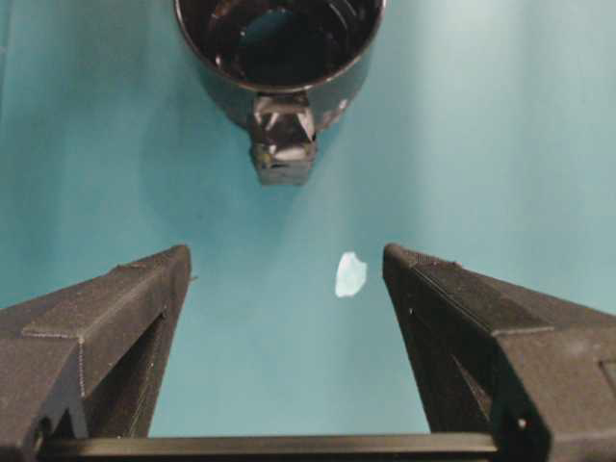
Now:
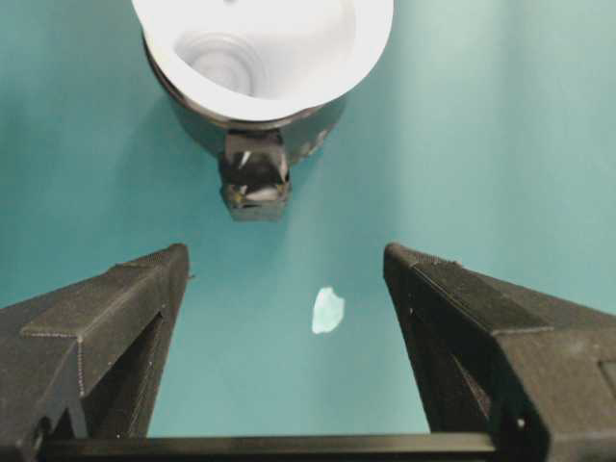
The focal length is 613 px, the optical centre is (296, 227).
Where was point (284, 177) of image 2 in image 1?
[311, 137]
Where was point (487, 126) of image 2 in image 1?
[508, 94]
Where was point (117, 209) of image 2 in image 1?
[146, 175]
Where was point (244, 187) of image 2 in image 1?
[273, 146]
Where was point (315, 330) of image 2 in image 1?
[338, 293]
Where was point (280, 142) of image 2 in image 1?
[307, 104]
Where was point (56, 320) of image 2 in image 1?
on the gripper
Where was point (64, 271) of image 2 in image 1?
[94, 235]
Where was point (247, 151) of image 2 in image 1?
[275, 113]
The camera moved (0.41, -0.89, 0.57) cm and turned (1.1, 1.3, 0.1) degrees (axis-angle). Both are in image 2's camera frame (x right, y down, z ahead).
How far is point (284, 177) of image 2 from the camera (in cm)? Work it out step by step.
Match in image 1: (311, 137)
Lens distortion: small
With the camera's turn undone = (311, 137) rotated by (-1.1, -1.3, -0.1) degrees = (297, 149)
Disparity in y = 149 - 177 = -28 px
Pixels from centre = 149 - 227 = -78 px
Depth = (focal length * move down - pixels from centre * move ahead) / disparity = (613 * (-0.89) - (-78) * 0.57) / (-28) = (-545.57 - (-44.46)) / (-28) = -501.11 / (-28) = 17.9 cm
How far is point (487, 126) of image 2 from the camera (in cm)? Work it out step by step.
Match in image 1: (508, 94)
Lens distortion: small
With the camera's turn undone = (508, 94) rotated by (-1.1, -1.3, -0.1) degrees = (492, 107)
Disparity in y = 107 - 126 = -19 px
Pixels from centre = 107 - 227 = -120 px
Depth = (focal length * move down - pixels from centre * move ahead) / disparity = (613 * (-0.89) - (-120) * 0.57) / (-19) = (-545.57 - (-68.4)) / (-19) = -477.17 / (-19) = 25.1 cm
